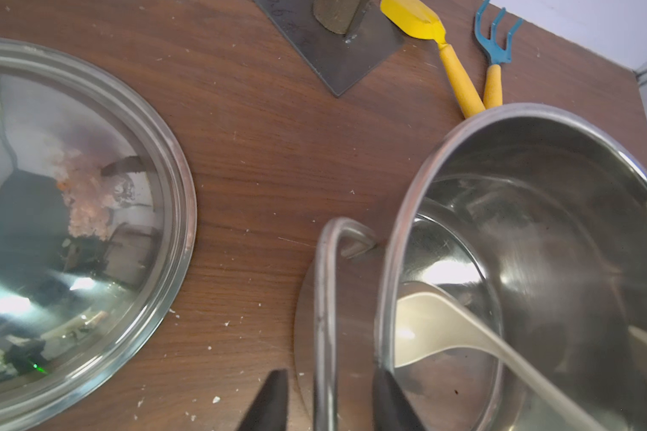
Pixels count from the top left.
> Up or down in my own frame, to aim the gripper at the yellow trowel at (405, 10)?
up
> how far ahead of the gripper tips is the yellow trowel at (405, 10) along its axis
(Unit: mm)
404
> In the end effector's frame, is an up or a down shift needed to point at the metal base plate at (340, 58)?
up
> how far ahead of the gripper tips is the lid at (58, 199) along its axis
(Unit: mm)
139
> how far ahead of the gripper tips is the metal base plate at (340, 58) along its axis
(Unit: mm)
350
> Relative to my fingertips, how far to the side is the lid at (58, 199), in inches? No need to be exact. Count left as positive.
8
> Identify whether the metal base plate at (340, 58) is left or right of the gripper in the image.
right
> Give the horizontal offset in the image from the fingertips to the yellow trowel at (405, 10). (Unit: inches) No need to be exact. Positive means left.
-4
